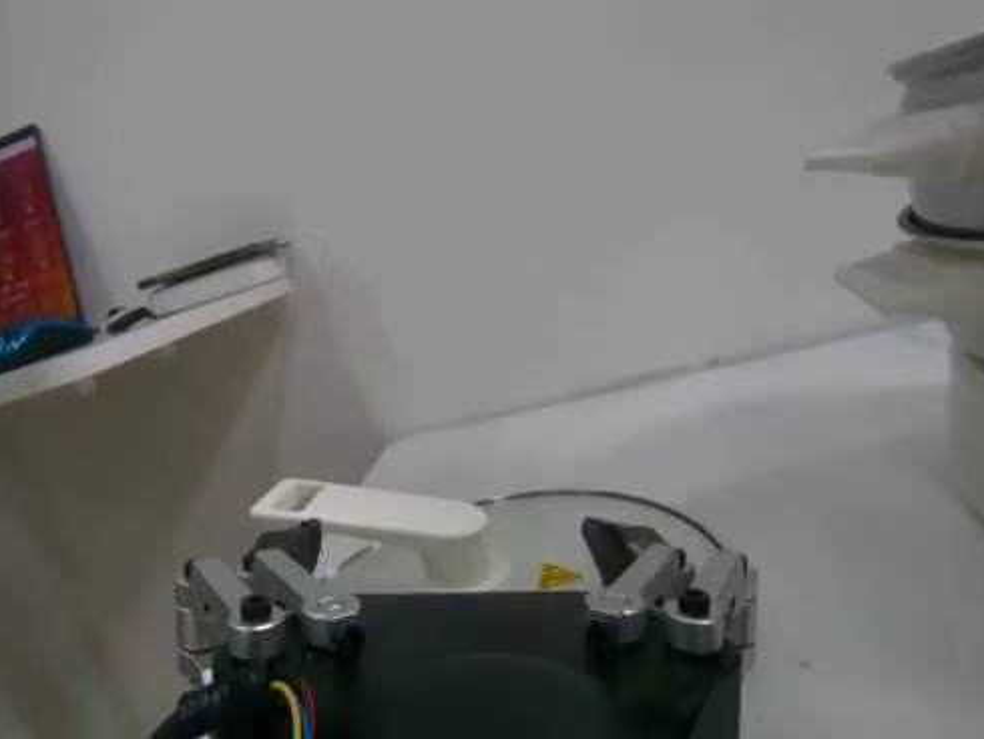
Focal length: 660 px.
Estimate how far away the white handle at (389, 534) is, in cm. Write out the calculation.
Actual span ≈ 13.7 cm
Edges: (251, 515), (487, 549)
Span in the image = sqrt((487 - 251)^2 + (549 - 515)^2) = 238 px
Depth = focal length * actual span / span in the image = 660 * 13.7 / 238 = 38.0 cm
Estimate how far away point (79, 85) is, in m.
0.731
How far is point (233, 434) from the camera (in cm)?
80.1
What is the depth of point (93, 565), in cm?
90.3
